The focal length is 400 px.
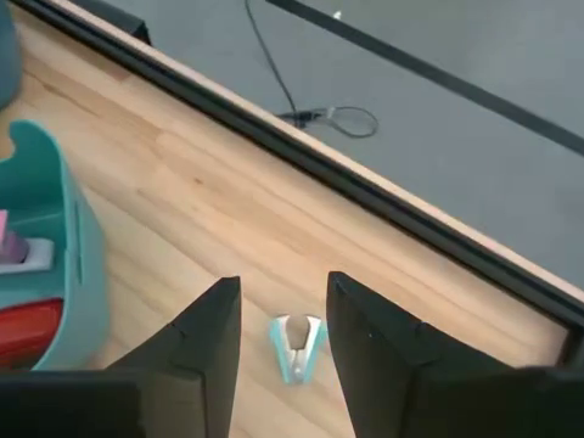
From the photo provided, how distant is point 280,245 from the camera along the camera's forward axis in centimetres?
36.6

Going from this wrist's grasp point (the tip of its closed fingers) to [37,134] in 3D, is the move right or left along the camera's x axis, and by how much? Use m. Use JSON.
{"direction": "left", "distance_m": 0.182}

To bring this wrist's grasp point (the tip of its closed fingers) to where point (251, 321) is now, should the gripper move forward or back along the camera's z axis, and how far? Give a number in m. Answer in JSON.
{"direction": "forward", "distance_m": 0.229}

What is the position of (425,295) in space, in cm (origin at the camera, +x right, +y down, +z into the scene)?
(11.6, 6.7, 36.2)

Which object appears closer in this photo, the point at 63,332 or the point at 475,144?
the point at 63,332

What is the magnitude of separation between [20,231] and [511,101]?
1631 mm

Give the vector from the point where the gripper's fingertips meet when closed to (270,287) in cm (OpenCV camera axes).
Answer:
(-1.8, 4.2, 24.2)

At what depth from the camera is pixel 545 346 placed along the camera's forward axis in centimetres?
35.6

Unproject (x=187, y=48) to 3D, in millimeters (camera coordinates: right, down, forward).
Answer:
(-406, -663, 1495)

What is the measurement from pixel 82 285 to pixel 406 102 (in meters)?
1.424

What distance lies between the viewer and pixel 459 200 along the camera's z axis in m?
1.351

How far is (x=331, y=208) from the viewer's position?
38.4cm

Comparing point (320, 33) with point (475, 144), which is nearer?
point (475, 144)

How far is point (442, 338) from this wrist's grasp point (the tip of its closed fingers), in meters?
0.047

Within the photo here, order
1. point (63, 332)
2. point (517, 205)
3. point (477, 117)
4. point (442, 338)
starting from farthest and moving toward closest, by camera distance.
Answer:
1. point (477, 117)
2. point (517, 205)
3. point (63, 332)
4. point (442, 338)

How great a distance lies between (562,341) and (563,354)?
0.011 meters

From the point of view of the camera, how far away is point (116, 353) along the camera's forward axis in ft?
1.044

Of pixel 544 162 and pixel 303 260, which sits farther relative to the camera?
pixel 544 162

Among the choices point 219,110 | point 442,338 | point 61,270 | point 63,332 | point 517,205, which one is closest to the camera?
point 442,338

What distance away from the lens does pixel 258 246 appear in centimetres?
36.4

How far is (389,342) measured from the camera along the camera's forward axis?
7.0 cm

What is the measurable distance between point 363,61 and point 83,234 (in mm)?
1462

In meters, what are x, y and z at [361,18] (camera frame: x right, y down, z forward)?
(0.273, -0.798, 1.609)

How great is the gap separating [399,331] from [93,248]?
285 mm

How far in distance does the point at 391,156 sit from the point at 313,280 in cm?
111.1

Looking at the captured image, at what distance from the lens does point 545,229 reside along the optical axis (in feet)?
4.403

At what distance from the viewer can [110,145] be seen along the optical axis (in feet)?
1.275
